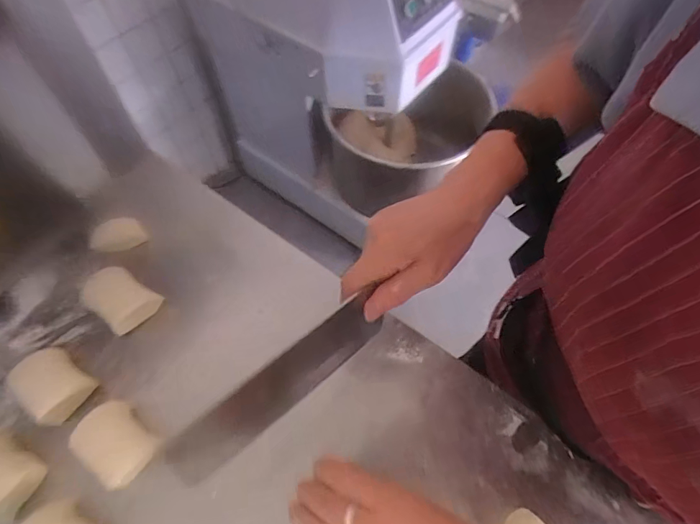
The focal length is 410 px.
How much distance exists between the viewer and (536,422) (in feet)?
1.29

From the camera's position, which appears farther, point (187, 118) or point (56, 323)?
point (187, 118)

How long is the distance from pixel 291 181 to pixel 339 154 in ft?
1.04

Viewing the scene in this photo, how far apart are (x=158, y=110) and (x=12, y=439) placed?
3.627 ft

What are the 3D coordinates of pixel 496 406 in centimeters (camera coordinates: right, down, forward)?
(14.3, 14.1, 40.1)

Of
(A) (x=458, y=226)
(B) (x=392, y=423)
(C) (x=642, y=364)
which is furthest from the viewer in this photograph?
(B) (x=392, y=423)

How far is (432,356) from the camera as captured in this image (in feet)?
1.38

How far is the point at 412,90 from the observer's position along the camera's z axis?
955mm

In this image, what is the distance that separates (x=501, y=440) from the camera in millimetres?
387

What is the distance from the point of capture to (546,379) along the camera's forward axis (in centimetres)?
39.8

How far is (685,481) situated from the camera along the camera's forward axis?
0.20m

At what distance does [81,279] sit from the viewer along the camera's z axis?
0.48 m

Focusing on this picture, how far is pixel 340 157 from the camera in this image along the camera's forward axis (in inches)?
46.90

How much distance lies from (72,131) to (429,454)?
528 mm

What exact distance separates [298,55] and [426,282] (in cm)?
73.7

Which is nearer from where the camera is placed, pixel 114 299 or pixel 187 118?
pixel 114 299

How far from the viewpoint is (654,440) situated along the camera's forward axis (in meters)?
0.21

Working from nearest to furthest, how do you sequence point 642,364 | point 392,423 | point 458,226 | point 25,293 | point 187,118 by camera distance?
1. point 642,364
2. point 458,226
3. point 392,423
4. point 25,293
5. point 187,118

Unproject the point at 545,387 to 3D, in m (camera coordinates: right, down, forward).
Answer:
(0.190, 0.122, 0.400)

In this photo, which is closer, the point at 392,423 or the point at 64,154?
the point at 392,423

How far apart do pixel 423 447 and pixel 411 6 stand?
79.1 cm

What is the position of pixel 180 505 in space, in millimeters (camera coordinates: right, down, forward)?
(-156, 225, 373)

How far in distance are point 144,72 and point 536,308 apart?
1.17 meters
